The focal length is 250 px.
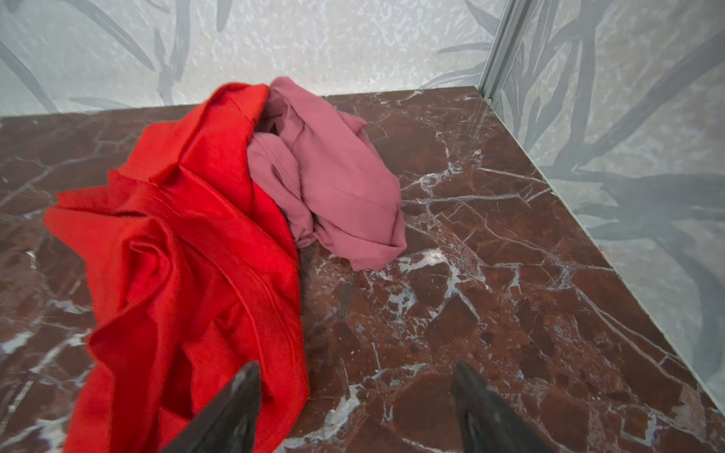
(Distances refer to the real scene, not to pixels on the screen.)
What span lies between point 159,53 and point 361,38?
334 millimetres

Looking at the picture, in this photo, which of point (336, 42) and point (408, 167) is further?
point (336, 42)

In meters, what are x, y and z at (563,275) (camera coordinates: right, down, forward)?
(0.209, 0.044, 0.254)

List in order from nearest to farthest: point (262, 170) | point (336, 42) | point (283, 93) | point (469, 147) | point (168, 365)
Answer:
point (168, 365) → point (262, 170) → point (283, 93) → point (469, 147) → point (336, 42)

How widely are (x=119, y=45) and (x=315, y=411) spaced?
0.572 meters

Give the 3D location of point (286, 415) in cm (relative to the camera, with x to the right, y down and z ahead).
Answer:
(-4.3, 11.5, 16.7)

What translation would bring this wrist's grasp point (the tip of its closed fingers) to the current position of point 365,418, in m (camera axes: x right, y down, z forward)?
(0.010, 0.082, 0.094)

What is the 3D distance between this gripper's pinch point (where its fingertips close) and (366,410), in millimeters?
125

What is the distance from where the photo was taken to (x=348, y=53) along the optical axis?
0.448 metres

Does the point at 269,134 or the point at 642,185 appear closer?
the point at 269,134

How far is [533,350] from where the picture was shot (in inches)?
8.45

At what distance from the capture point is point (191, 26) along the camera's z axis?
0.399 meters

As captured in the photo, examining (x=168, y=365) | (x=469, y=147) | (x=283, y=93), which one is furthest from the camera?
(x=469, y=147)

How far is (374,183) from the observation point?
0.243 m

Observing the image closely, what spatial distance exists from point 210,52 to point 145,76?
0.127 m

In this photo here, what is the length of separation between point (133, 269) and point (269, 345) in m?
0.099

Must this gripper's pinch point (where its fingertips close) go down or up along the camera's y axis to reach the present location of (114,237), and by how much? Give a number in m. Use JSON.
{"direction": "up", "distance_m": 0.045}

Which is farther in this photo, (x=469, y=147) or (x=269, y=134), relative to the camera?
(x=469, y=147)

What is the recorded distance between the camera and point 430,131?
393 millimetres

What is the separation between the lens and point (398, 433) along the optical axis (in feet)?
0.602

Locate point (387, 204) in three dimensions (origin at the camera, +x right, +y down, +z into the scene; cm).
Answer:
(3.3, -2.1, 24.5)

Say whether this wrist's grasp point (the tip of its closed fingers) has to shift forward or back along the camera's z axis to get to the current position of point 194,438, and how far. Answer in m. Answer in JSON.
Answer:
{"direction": "back", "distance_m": 0.032}

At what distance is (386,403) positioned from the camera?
0.636ft

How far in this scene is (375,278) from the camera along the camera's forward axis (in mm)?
253

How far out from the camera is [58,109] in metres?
0.464

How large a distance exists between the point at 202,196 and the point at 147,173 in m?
0.056

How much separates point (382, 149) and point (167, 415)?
0.338 meters
